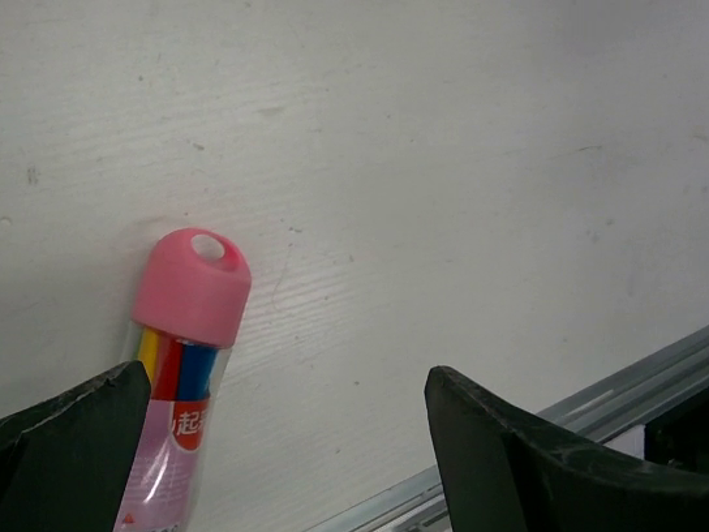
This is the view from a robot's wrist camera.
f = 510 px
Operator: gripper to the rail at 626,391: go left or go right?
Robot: Right
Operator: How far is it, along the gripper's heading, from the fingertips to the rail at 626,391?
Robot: 11.0 centimeters
